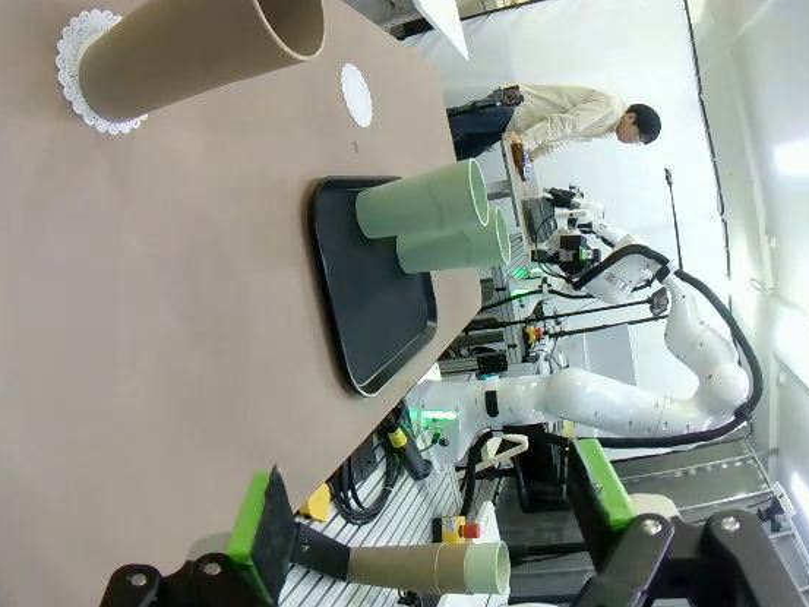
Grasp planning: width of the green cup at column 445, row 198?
6.9 centimetres
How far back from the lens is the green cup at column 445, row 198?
62.3 centimetres
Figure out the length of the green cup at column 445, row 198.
16.5 centimetres
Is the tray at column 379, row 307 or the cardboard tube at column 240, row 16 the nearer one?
The cardboard tube
